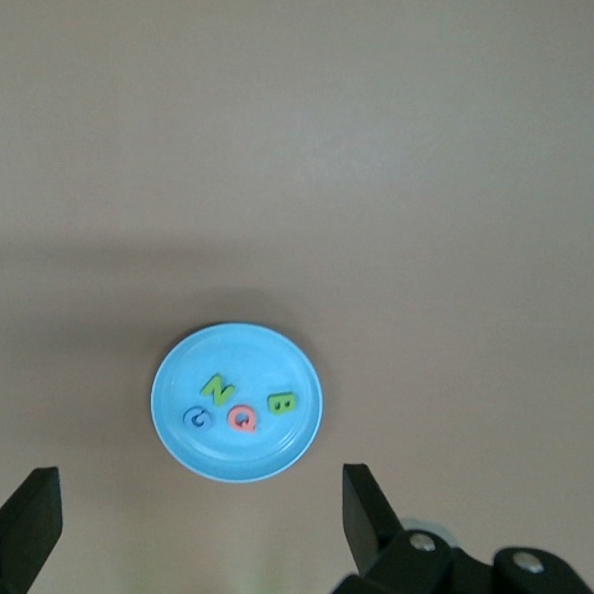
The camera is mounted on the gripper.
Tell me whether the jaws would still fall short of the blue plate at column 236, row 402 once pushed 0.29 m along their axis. yes
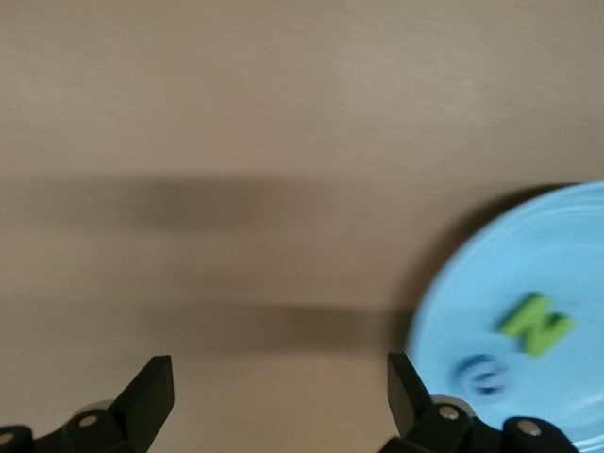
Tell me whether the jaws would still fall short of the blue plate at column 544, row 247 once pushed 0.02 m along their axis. yes
